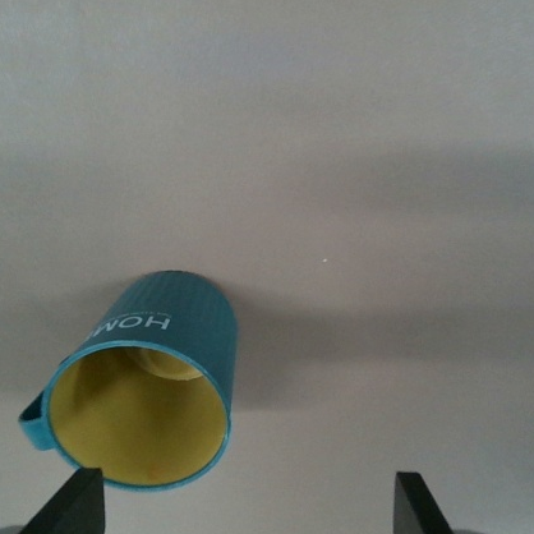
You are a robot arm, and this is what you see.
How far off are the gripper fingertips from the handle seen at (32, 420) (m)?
0.138 metres
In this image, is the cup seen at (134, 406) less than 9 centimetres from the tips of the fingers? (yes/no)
no
